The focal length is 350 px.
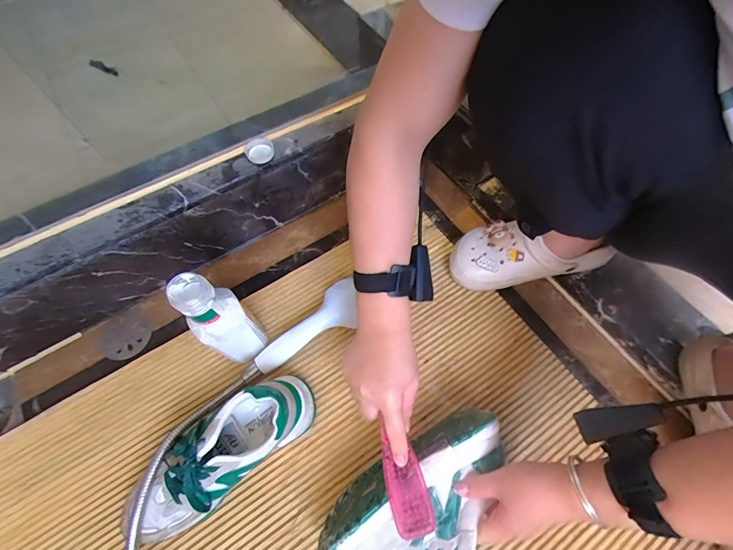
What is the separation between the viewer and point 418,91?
0.277 meters

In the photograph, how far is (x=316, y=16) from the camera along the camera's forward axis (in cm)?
93.5

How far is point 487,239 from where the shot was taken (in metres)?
0.550

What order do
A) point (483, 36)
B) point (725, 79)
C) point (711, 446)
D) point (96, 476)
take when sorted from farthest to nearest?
point (96, 476)
point (711, 446)
point (483, 36)
point (725, 79)

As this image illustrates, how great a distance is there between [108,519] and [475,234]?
0.628 m

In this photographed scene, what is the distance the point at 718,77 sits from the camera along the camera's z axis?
17.4 cm

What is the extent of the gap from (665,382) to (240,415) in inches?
23.20

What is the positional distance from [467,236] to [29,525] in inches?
27.36

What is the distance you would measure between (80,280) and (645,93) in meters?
0.602

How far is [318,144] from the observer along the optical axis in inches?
20.84

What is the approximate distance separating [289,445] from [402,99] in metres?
0.433

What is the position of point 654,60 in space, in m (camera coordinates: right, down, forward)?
(0.150, -0.111, 0.180)

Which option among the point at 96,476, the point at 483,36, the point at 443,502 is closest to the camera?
the point at 483,36

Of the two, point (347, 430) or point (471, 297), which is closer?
point (347, 430)

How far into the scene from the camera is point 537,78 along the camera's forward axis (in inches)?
8.82

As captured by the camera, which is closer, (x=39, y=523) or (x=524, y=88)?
(x=524, y=88)

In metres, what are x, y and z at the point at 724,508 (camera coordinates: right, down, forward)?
(0.241, 0.157, 0.233)

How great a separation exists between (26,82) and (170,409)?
0.543 metres

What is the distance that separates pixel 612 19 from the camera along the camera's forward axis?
7.33 inches

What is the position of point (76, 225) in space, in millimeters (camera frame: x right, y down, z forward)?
(-368, -62, 439)

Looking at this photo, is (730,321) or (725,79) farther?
(730,321)

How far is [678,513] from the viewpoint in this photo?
25.4cm

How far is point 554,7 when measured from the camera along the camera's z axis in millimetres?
199
